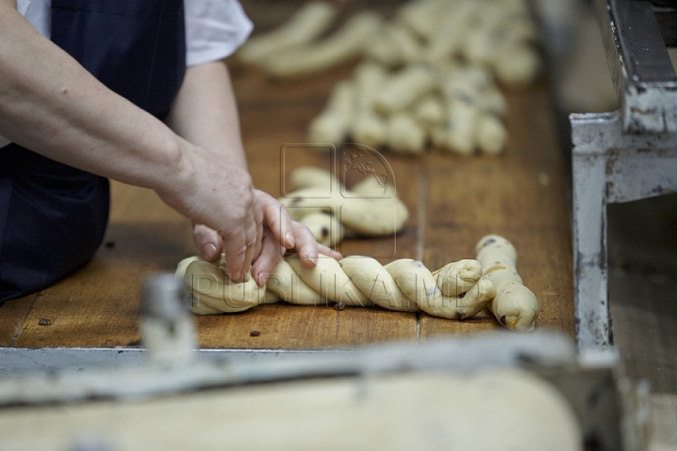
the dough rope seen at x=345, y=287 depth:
117.7 cm
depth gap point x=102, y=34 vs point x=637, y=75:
17.6 cm
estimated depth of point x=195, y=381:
80.6 cm
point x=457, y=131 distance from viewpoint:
167.0 cm
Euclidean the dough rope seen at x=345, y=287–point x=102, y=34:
38.6 cm
